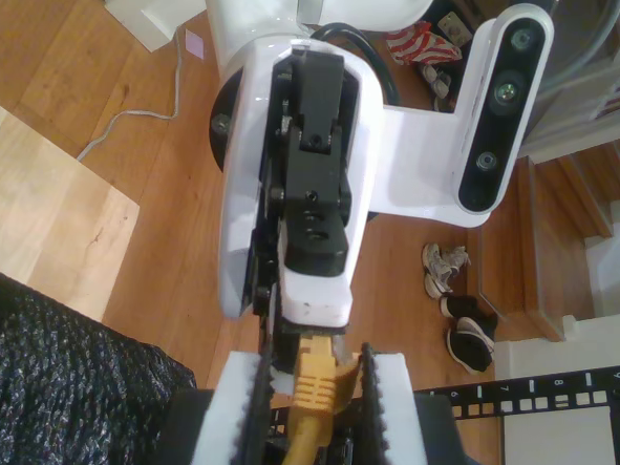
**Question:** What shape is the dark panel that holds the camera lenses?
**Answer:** A long, rounded oblong

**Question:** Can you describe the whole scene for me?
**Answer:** A white and black robot arm with a gripper fills the middle of the view, above a wooden floor, with a yellow-orange object at its fingers. Shoes lie on the floor near wooden steps on the right, and a pale wooden surface and shiny black material are on the left. A black strip with holes and numbers runs along the lower right.

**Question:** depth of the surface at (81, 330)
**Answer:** 0.54 metres

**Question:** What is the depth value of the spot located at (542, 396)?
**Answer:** 0.53 metres

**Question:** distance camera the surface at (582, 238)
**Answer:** 4.12 metres

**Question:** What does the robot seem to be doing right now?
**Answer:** A robot gripper seems to be holding a yellow-orange object, possibly a cable or its connector.

